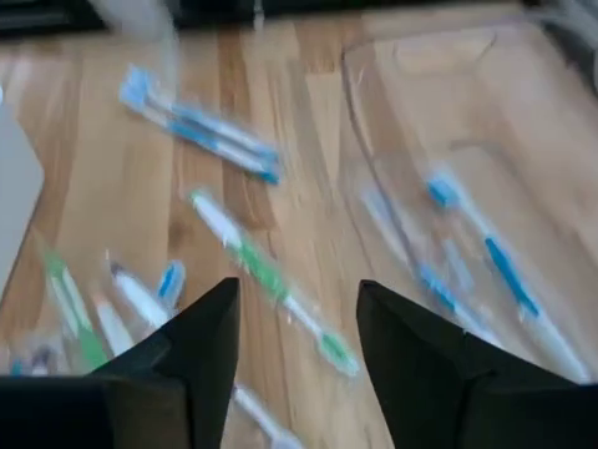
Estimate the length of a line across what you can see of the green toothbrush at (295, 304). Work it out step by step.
Actual size ~ 18.1 cm
Edge pixels: (191, 193), (357, 371)
Size in pixels = sqrt((357 - 191)**2 + (371 - 193)**2) = 243 px
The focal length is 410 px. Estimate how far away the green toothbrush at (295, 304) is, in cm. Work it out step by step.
Distance from the camera = focal length * actual size / size in pixels = 410 * 18.1 / 243 = 30.5 cm
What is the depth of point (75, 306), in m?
0.27
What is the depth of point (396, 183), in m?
0.33
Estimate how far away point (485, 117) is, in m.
0.36
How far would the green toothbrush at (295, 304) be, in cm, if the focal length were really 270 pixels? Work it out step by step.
Distance from the camera = focal length * actual size / size in pixels = 270 * 18.1 / 243 = 20.1 cm
